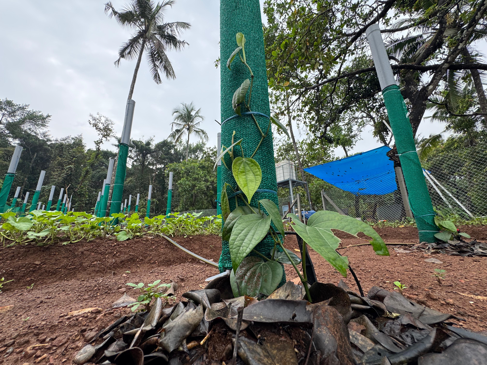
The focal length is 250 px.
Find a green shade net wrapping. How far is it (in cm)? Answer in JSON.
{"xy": [410, 163], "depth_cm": 203.2}
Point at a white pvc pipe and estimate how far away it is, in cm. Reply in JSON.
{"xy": [380, 56], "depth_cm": 217.9}
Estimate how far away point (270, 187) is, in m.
1.110
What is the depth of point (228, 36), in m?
1.239
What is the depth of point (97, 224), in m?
1.900
